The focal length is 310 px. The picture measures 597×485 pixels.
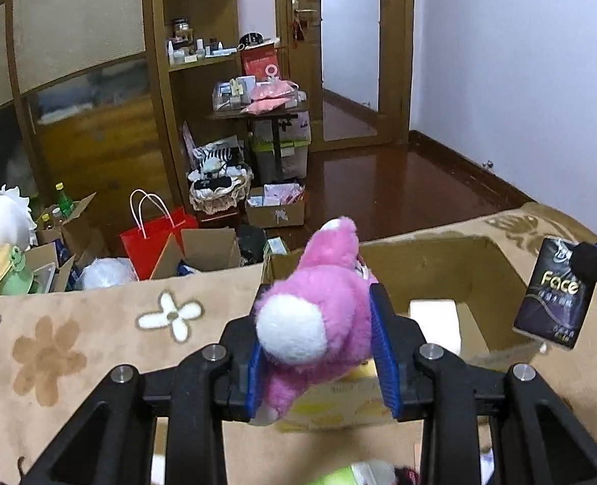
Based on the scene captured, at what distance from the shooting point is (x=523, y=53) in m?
0.978

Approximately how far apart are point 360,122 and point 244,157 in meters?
0.961

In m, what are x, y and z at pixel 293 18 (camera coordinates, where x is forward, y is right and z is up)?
(1.451, -0.050, 1.263)

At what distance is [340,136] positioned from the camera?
6.672 ft

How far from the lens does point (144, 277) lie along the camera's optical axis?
83.8 cm

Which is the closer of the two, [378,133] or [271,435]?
[271,435]

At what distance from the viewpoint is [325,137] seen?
200.4cm

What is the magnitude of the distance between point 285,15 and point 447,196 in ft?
4.496

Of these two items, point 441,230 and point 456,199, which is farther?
point 456,199

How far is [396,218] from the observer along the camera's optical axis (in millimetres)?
1391

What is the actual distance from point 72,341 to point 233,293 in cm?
25.8

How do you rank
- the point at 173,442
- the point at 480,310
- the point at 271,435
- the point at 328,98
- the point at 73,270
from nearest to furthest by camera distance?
1. the point at 173,442
2. the point at 271,435
3. the point at 480,310
4. the point at 73,270
5. the point at 328,98

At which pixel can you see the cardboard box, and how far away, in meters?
(433, 257), 0.312 meters

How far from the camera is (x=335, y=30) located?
1593 millimetres

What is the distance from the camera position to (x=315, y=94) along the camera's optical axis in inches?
69.49

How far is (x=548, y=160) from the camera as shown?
1054 millimetres

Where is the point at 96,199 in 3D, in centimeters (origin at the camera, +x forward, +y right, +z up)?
(124.0, -95.1, 17.7)

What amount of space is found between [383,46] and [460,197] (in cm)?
108.4
